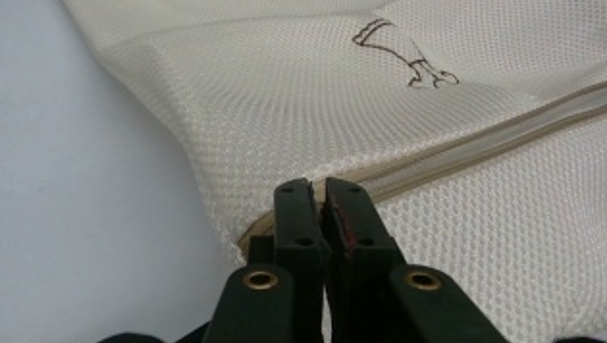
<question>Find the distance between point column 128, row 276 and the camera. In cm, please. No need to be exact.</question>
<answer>About 19cm.</answer>
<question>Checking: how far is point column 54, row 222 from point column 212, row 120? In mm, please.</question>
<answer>About 96mm.</answer>
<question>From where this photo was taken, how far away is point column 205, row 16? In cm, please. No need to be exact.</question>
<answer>About 35cm.</answer>
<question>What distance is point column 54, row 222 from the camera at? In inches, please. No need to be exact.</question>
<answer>About 8in.</answer>
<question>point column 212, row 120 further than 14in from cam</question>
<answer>No.</answer>
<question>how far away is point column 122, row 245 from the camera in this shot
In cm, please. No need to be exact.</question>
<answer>About 20cm.</answer>
